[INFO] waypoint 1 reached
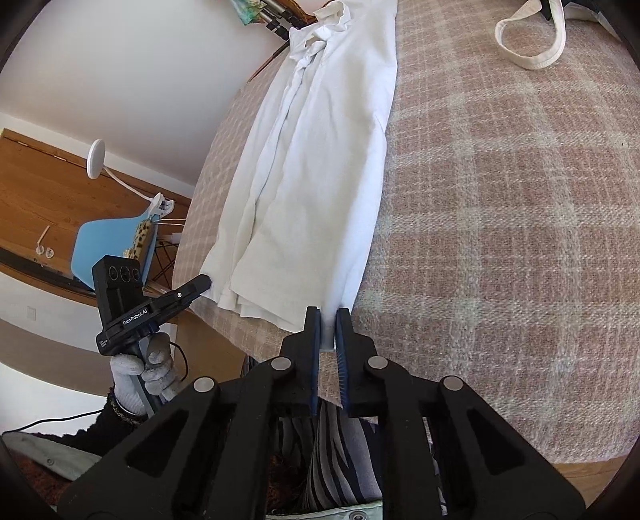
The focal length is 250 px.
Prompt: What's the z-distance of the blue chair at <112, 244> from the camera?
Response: 76.6 cm

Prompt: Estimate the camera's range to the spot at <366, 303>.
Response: 12.6 cm

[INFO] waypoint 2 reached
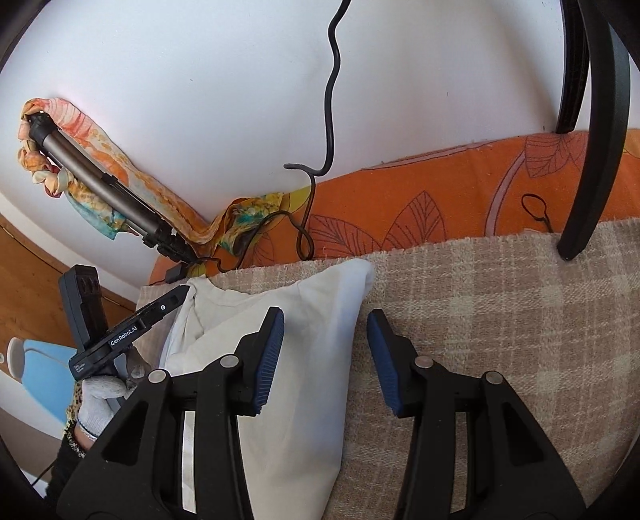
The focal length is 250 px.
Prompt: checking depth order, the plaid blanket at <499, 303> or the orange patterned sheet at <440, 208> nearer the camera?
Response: the plaid blanket

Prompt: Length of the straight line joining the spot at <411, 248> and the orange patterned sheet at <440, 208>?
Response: 3.4 cm

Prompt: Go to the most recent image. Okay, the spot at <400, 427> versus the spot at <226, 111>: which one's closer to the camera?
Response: the spot at <400, 427>

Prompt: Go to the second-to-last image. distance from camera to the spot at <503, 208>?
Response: 8.6 cm

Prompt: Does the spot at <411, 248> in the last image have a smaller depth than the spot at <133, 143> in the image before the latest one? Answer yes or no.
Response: yes

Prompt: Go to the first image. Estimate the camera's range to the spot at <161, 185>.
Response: 140.4 cm

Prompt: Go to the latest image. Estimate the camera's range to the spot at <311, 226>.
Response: 19.0 cm

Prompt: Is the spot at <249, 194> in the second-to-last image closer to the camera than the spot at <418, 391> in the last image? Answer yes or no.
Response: no

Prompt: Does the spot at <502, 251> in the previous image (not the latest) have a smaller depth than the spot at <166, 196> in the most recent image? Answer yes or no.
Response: yes

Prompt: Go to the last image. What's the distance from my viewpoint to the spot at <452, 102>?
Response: 11.6 cm

